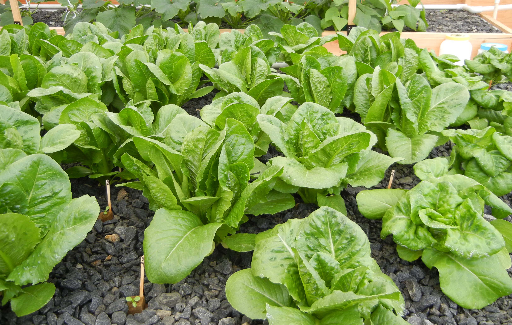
What's the straight distance from the white plastic bottle at (457, 46) over to the wooden plant label stake at (141, 294)? Roughly is fine. Reply in plain English.
Straight-line distance, the white plastic bottle at (457, 46) to the wooden plant label stake at (141, 294): 49 inches.
is the white plastic bottle at (457, 46) nearer to camera compared to the lettuce plant rosette at (198, 192)
Return a boolean.
false
From the camera, how far is the wooden plant label stake at (141, 294)? Roughly is fine. Answer in a sentence.
The range from the camera to the wooden plant label stake at (141, 294) is 33 inches.
